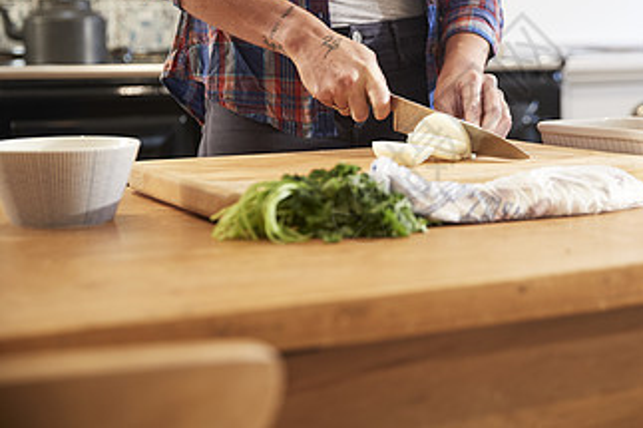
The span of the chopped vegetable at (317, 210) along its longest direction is twenty-one centimetres.
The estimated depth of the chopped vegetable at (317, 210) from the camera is one hundred fifty-eight centimetres.
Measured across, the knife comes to four centimetres.
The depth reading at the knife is one hundred ninety-five centimetres.
